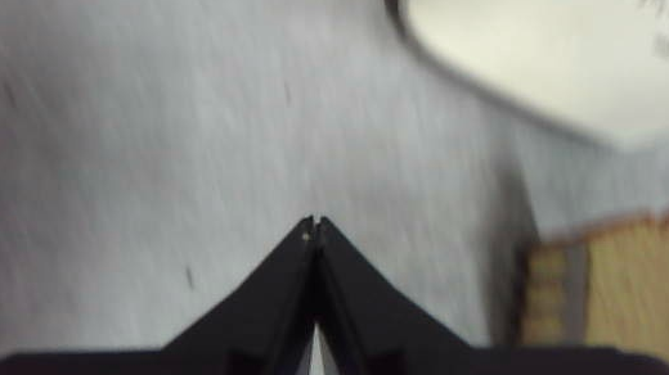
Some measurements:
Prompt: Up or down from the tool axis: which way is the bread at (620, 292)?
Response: down

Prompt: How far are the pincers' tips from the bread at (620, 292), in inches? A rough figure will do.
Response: 11

